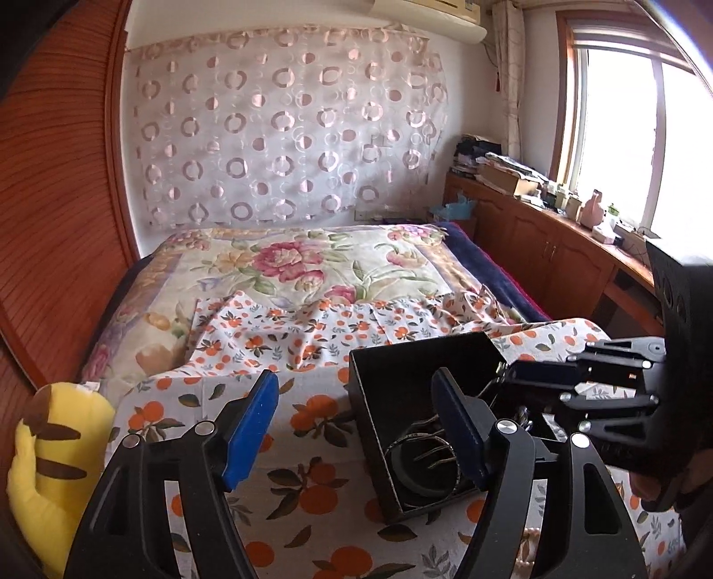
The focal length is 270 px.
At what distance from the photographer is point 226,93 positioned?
4.090ft

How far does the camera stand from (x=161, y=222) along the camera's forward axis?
159.4 cm

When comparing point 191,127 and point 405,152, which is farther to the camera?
point 405,152

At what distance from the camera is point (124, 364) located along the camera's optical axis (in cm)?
44.6

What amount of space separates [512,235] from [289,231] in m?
1.30

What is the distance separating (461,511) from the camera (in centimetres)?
15.1

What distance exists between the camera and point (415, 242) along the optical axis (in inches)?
47.73

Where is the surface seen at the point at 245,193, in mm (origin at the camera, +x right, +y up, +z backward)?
(-773, 769, -1702)

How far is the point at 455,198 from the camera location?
6.384ft

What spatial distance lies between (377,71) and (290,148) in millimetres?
844

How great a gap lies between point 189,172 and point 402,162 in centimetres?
154.9

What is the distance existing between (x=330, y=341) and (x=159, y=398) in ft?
1.58

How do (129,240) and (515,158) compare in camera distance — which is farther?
(515,158)

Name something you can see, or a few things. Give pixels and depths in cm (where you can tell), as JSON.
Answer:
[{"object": "black open box", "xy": [419, 356], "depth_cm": 22.6}, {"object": "wooden cabinet", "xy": [557, 254], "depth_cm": 116.1}, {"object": "yellow plush toy", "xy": [54, 450]}]

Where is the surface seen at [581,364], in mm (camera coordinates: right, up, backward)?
(160, -43, -142)

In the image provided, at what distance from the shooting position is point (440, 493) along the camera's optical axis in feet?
0.52

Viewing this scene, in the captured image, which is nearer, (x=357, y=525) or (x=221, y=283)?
(x=357, y=525)

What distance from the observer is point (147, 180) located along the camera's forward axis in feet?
4.54
